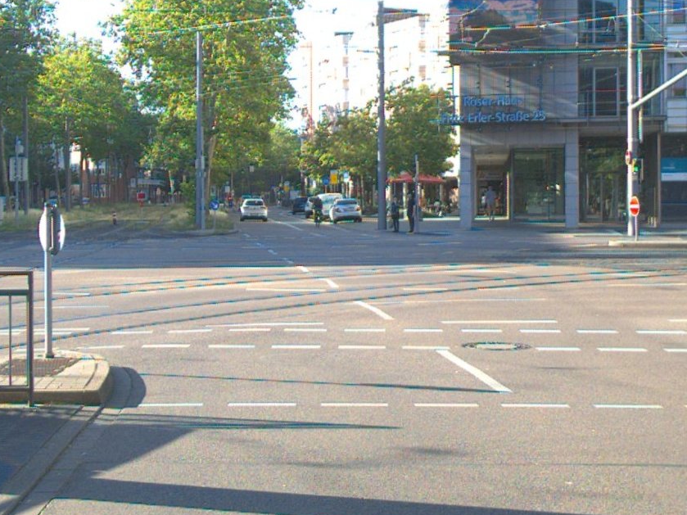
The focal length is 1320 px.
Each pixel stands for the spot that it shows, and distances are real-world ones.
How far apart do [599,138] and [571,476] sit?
61828 mm

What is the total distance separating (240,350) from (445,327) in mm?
3290

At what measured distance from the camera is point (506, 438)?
8745 mm

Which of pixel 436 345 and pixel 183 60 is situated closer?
pixel 436 345

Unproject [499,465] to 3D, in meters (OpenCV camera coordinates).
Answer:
(0.93, 1.17, 7.89)

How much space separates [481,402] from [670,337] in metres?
5.41

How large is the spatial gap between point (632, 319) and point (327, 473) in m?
10.3

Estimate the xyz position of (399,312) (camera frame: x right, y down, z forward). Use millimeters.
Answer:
(775, 715, 18285)

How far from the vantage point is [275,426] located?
30.1 feet

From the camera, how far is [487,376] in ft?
39.1

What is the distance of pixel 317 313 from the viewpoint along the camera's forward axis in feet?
59.2

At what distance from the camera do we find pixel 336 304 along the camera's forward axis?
20.0 m

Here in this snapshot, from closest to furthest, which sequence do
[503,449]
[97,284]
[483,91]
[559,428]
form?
[503,449] → [559,428] → [97,284] → [483,91]

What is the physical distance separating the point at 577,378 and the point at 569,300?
8.19 meters

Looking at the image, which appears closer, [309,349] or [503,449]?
[503,449]

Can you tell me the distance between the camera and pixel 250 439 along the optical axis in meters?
8.73

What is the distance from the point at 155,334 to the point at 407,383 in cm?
518

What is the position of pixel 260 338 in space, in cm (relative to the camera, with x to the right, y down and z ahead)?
(-93, 87, 1489)

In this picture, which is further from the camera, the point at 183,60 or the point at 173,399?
the point at 183,60

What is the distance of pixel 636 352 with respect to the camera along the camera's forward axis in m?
13.7

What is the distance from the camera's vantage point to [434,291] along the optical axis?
22462mm

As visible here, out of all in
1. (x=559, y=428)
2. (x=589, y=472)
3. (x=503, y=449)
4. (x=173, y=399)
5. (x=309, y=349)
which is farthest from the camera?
(x=309, y=349)

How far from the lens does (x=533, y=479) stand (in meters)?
7.55
